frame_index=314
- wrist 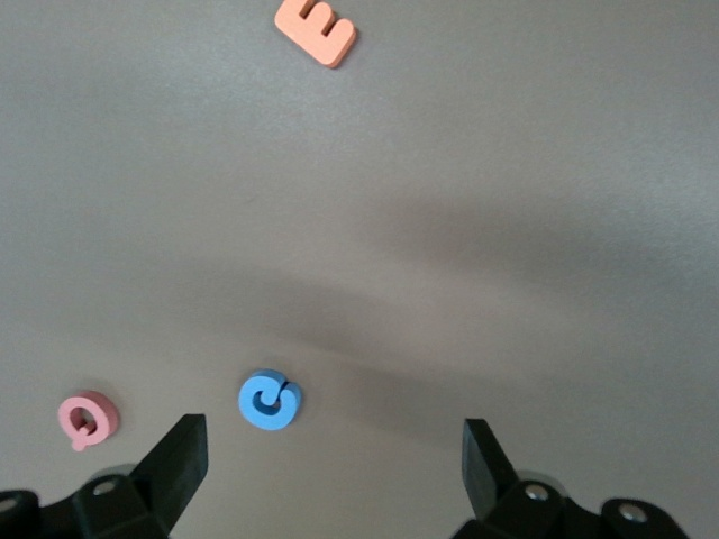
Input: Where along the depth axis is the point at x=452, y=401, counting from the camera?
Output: 22.3 cm
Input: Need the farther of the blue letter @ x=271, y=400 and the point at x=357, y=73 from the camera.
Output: the blue letter @ x=271, y=400
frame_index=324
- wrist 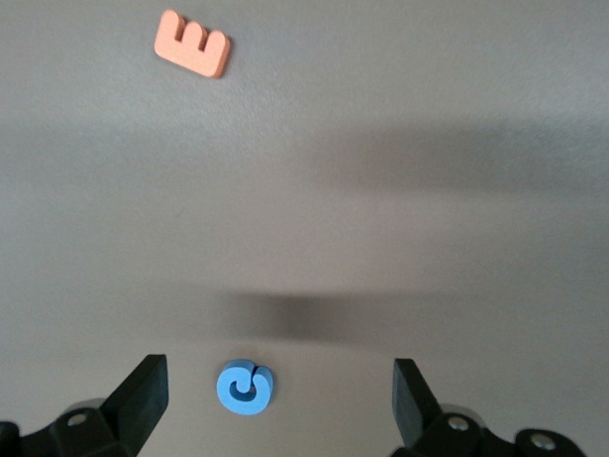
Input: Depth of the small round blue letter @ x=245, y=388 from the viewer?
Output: 21.8 cm
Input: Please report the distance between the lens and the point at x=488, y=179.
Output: 18.1 cm
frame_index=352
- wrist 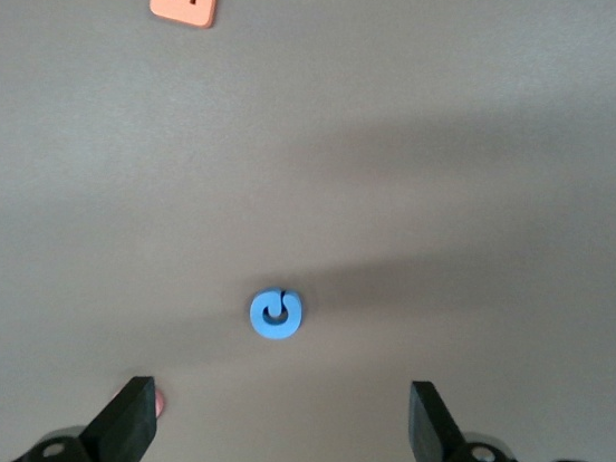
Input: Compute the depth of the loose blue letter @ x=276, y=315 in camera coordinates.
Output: 26.7 cm
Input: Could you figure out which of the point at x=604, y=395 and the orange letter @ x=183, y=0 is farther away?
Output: the point at x=604, y=395
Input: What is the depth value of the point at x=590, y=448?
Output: 29.3 cm
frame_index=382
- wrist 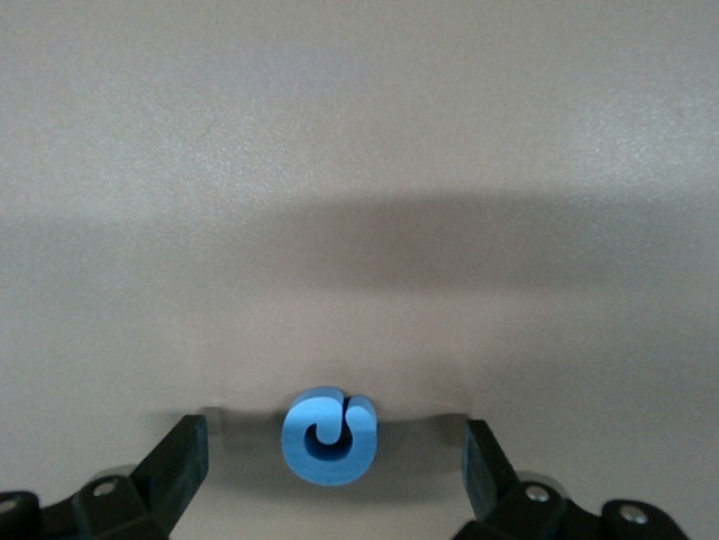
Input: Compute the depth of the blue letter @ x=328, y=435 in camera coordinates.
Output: 14.2 cm
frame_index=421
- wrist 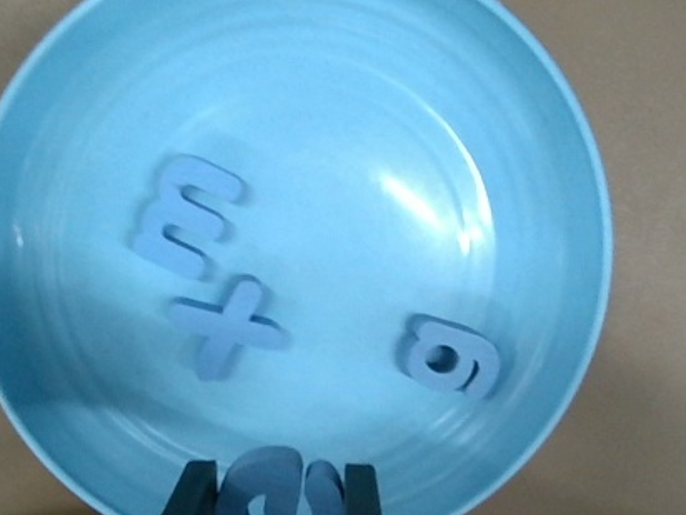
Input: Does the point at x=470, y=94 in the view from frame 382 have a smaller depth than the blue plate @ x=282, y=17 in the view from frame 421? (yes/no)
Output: yes
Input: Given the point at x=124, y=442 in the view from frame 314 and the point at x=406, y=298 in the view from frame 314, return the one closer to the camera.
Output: the point at x=406, y=298 in the view from frame 314
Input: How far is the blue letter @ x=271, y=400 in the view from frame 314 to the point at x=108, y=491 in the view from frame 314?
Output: 12.9 cm
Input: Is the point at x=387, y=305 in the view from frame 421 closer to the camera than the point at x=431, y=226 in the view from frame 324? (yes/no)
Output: no
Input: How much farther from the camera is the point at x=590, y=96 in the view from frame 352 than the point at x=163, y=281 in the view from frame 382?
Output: 10.0 cm
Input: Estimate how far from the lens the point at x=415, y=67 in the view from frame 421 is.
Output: 20.3 cm
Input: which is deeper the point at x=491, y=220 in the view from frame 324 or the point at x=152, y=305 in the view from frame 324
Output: the point at x=152, y=305 in the view from frame 324
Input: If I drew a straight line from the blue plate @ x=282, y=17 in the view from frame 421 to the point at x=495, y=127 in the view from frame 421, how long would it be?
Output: 7.5 cm
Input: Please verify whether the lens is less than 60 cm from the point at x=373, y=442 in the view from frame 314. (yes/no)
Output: yes
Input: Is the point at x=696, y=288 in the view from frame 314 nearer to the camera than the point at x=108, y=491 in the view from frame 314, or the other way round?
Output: the point at x=108, y=491 in the view from frame 314
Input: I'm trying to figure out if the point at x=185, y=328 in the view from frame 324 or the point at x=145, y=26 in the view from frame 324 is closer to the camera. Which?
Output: the point at x=145, y=26 in the view from frame 324
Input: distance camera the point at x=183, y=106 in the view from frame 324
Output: 19.1 cm
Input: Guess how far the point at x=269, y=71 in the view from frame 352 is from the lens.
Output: 24.2 cm
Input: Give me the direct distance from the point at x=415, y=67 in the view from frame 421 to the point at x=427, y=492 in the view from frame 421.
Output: 14.1 cm
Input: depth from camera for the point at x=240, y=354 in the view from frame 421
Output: 21.8 cm
